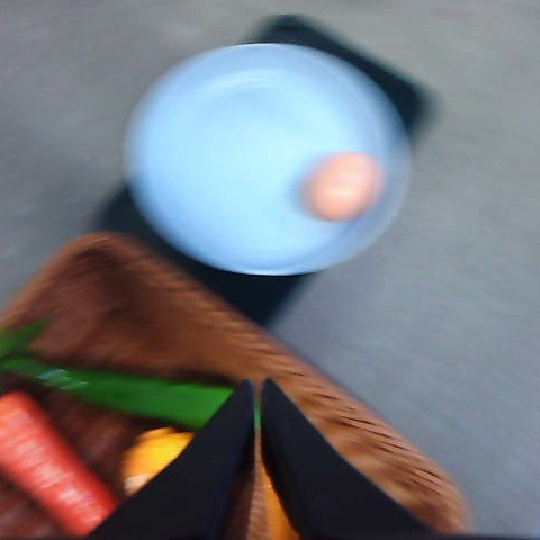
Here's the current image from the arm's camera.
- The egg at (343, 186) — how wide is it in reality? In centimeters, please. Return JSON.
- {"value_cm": 6.1}
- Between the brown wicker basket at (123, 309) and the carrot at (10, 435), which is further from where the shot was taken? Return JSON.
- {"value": "brown wicker basket"}
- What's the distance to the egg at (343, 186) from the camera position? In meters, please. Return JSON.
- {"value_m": 0.383}
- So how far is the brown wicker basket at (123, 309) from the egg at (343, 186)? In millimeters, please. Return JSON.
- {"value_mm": 191}
